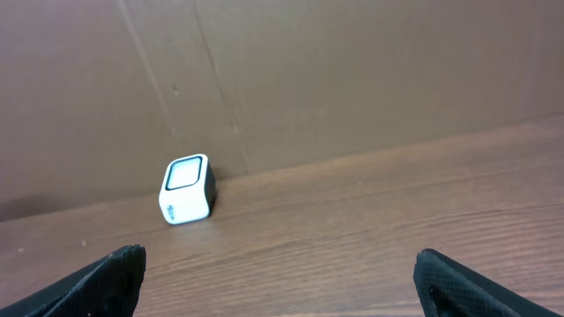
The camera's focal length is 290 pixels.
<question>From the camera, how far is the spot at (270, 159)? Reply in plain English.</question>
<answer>Roughly 65.8 centimeters from the viewpoint.</answer>
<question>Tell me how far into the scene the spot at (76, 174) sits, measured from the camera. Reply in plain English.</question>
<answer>About 74.1 centimeters.</answer>
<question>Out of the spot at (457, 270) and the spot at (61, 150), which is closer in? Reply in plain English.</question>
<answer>Should be the spot at (457, 270).</answer>
